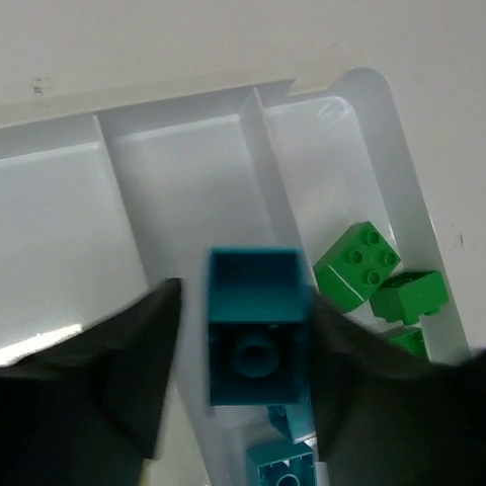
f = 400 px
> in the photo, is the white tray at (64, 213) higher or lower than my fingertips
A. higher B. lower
A.
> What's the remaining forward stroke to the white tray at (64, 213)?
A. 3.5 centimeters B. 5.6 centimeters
B.
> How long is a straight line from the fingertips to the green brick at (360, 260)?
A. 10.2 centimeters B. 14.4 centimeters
A.
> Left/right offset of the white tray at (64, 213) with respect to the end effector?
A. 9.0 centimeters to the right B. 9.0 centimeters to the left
B.
